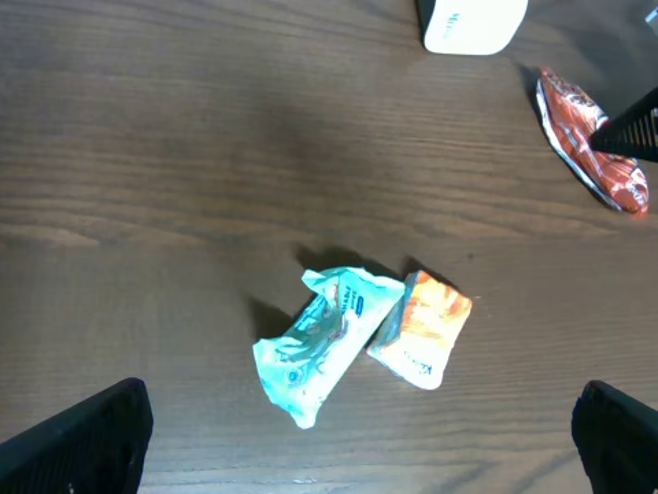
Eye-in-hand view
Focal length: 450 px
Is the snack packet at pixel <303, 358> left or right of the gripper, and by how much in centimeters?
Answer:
Left 3.8 cm
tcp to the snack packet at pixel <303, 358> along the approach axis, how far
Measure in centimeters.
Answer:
Approx. 16.3 cm
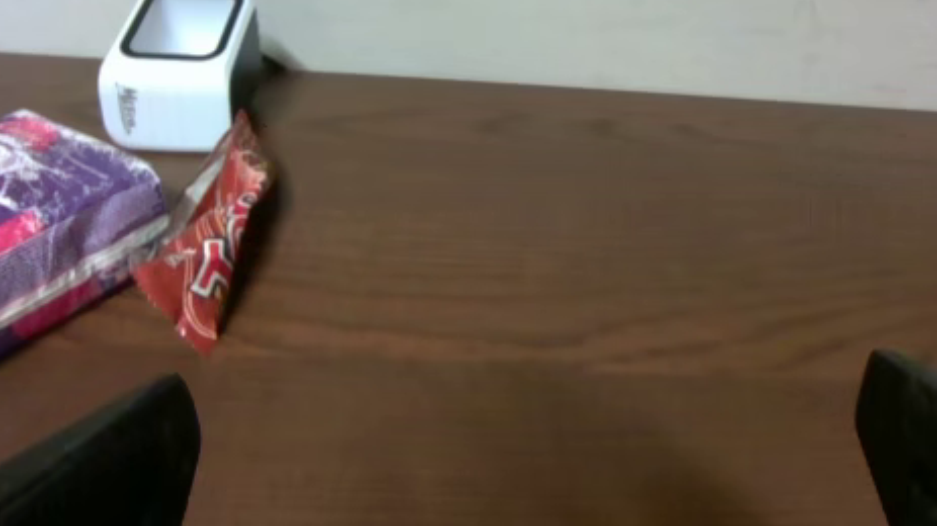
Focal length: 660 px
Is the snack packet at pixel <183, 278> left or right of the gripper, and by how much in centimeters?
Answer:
Left 16.1 cm
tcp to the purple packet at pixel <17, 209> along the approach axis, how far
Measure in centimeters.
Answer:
Approx. 19.7 cm
